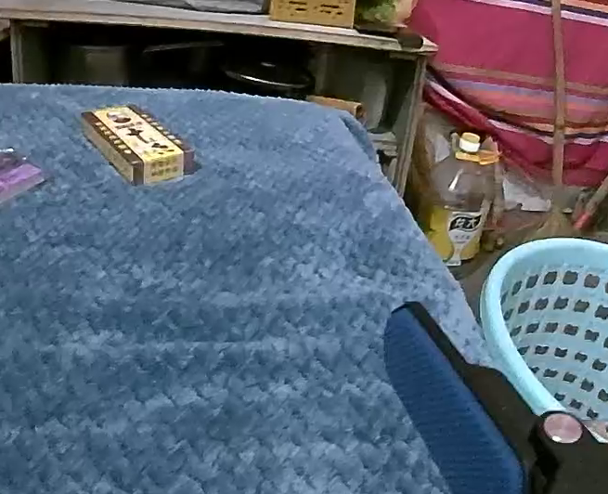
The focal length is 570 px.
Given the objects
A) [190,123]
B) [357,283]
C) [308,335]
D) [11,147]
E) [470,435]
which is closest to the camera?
[470,435]

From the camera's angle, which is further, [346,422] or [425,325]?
[346,422]

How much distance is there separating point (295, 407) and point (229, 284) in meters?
0.108

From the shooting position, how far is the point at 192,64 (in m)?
1.070

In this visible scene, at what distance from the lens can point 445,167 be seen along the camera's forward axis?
4.252 feet

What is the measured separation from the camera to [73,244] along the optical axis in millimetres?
358

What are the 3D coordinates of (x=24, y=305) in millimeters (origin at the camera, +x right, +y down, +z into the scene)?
(-153, 37, 292)

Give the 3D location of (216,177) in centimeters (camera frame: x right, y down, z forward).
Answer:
(-7.3, -5.8, 47.4)

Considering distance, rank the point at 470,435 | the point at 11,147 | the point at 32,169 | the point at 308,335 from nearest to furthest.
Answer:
the point at 470,435 → the point at 308,335 → the point at 32,169 → the point at 11,147

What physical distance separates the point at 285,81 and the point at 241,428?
83.1 cm

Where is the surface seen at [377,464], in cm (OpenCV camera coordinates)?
(3.7, 9.8, 24.5)

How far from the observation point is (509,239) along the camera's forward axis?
1502 mm

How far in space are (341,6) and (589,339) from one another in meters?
0.708

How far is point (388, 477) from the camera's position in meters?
0.240

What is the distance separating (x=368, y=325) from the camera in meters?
0.324

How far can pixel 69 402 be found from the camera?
0.242 metres

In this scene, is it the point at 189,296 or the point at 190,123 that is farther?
the point at 190,123

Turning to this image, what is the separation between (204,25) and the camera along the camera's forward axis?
2.889ft

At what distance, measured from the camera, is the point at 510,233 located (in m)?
1.513

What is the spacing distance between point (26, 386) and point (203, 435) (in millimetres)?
86

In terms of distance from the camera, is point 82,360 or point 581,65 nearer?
point 82,360

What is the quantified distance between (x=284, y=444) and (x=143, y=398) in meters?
0.069

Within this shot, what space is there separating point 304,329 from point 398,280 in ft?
0.281
